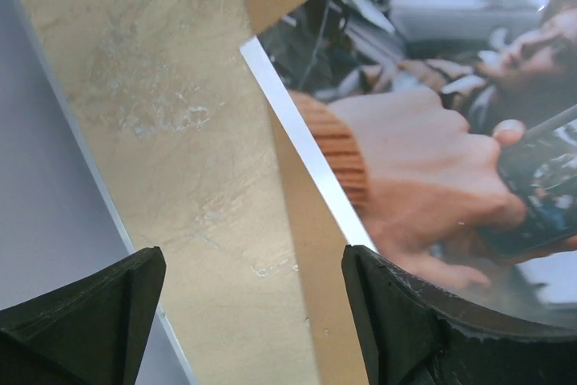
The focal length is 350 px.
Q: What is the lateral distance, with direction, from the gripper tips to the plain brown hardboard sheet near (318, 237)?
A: Right: 2 in.
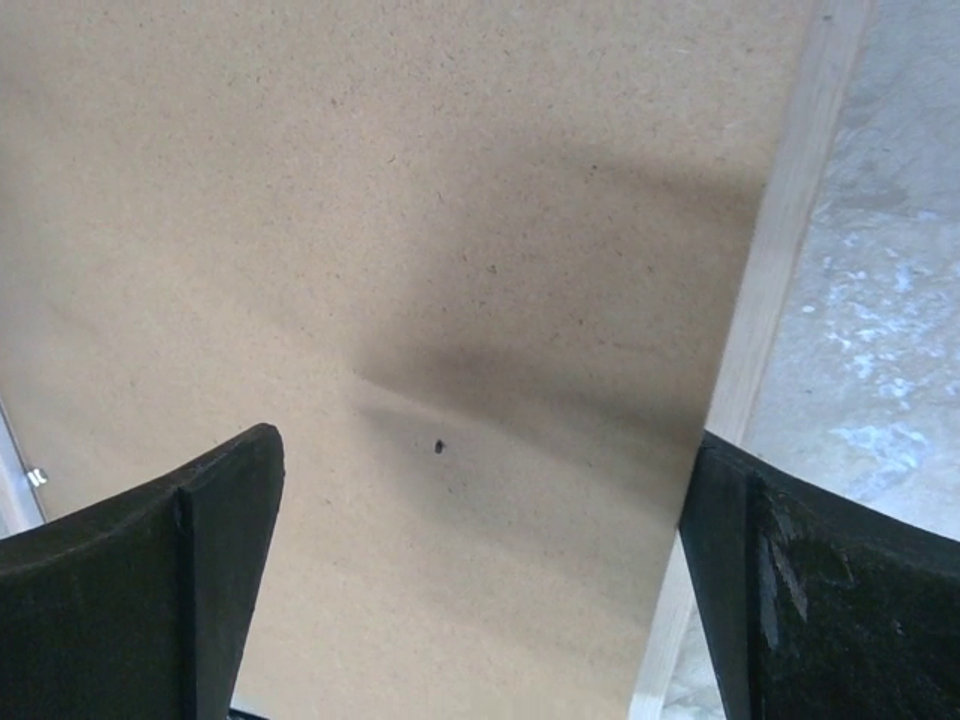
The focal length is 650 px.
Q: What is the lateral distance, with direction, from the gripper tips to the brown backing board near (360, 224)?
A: Left: 1 in.
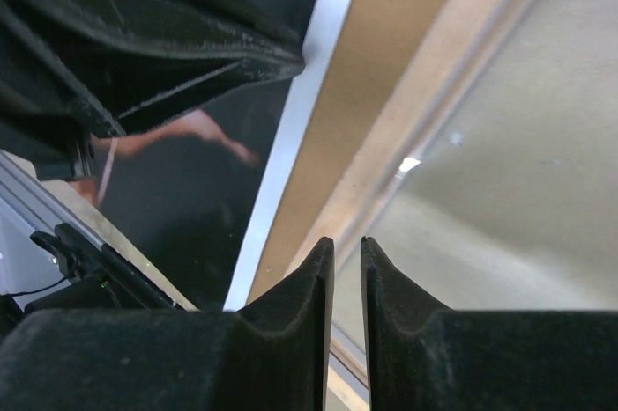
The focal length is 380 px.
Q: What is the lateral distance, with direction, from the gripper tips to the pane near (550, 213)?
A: Right: 3 in.
